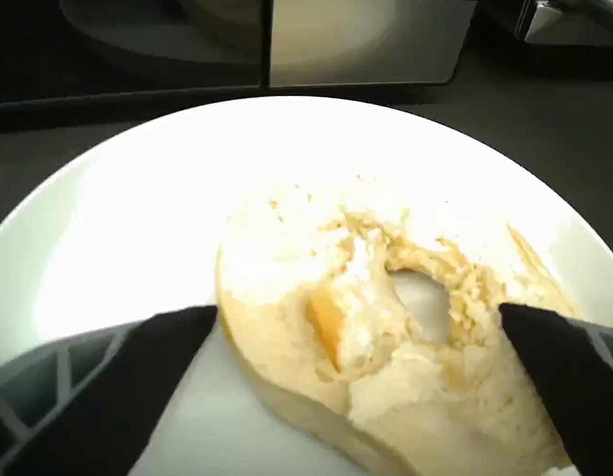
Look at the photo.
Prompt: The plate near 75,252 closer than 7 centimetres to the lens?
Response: No.

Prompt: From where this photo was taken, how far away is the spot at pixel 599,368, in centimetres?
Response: About 7.3 centimetres from the camera.

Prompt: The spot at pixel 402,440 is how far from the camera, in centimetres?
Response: I'd say 9.0 centimetres.

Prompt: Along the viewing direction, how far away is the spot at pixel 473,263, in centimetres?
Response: Its depth is about 12.4 centimetres.

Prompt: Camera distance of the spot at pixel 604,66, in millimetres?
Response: I'd say 260 millimetres.

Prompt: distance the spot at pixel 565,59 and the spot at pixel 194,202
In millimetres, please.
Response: My estimate is 251 millimetres.

